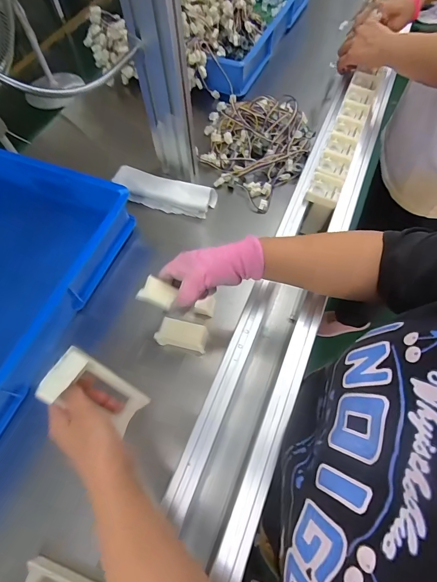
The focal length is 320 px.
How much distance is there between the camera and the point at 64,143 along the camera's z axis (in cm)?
118.9

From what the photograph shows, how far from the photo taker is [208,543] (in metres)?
0.55

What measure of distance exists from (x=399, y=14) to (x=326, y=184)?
0.42 m

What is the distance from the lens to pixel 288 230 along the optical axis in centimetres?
67.5

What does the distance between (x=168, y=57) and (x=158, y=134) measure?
15.7cm

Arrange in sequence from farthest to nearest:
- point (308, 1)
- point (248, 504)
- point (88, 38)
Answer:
point (308, 1)
point (88, 38)
point (248, 504)

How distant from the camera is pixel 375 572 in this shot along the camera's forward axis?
17.7 centimetres

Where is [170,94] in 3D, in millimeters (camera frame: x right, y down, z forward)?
(-86, -357, 588)

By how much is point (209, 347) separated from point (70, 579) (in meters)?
0.43

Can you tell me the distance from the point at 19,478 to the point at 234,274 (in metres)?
0.52

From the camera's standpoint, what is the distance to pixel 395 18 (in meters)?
0.64

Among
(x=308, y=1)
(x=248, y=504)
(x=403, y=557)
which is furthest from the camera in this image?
(x=308, y=1)

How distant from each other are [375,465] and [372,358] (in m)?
0.08

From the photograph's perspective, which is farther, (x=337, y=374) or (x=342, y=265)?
(x=342, y=265)

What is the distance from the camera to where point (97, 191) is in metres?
0.63

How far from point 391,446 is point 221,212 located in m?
0.63

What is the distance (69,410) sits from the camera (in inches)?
12.26

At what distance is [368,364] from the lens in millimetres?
264

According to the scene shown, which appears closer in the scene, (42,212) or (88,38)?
(42,212)

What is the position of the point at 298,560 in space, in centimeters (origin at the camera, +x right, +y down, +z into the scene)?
(5.4, 18.3, 21.9)

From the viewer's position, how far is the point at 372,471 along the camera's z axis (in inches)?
8.48

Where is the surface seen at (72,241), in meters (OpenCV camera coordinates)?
(-0.324, -0.109, 0.717)

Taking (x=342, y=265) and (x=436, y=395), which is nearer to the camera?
(x=436, y=395)
